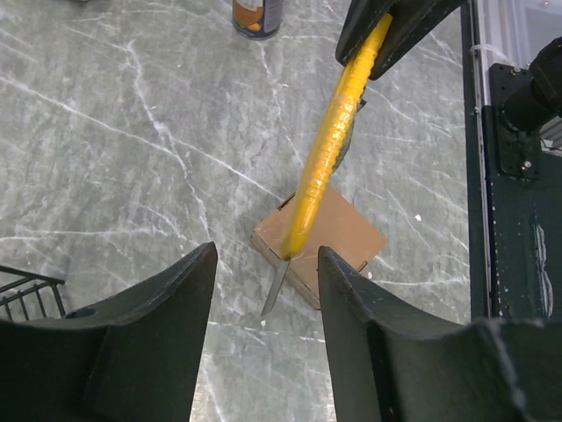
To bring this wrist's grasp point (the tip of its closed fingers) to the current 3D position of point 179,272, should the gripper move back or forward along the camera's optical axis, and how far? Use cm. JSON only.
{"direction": "back", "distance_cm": 4.0}

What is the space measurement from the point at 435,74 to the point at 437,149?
0.453ft

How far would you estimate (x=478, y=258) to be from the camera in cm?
45.1

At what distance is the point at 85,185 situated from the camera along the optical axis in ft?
1.361

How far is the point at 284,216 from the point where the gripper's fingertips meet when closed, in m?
0.220

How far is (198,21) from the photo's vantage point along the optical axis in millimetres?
516

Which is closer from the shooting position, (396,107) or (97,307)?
(97,307)

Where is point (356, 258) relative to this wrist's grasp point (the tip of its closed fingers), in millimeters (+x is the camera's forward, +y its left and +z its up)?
(215, -88, -31)

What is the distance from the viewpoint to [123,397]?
0.068 meters

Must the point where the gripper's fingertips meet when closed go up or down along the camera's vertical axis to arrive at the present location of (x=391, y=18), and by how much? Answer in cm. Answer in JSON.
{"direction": "up", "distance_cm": 9.7}

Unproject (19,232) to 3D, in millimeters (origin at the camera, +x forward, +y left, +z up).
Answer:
(388, 297, -22)

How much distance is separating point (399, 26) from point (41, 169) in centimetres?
44.0

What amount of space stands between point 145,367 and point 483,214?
0.508m

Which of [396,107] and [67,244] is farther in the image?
[396,107]

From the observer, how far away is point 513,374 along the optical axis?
0.102ft

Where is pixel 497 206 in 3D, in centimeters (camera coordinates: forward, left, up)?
(47.6, -30.4, 1.0)

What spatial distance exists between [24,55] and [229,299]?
429 mm

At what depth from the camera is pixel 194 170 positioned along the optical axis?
0.439 metres

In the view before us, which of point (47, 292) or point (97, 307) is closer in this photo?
point (97, 307)

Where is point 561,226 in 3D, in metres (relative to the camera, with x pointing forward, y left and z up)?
(0.476, -0.394, -0.018)

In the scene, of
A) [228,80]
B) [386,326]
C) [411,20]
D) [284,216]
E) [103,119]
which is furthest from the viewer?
[228,80]

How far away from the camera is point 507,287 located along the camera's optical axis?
0.441 m

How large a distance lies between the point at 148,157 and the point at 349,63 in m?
0.353

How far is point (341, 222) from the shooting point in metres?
0.374

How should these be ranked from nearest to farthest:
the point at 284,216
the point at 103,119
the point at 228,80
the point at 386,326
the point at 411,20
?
the point at 386,326 → the point at 411,20 → the point at 284,216 → the point at 103,119 → the point at 228,80

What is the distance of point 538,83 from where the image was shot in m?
0.447

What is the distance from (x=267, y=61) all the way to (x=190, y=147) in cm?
18.0
